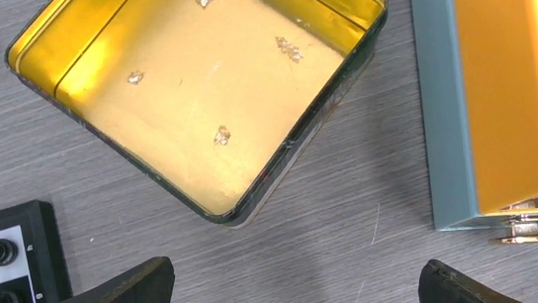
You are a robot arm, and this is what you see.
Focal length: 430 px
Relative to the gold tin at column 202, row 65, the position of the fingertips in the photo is lower.
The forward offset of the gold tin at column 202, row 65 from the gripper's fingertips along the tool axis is 15.6 centimeters.
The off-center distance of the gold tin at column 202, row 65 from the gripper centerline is 5.6 centimeters left.
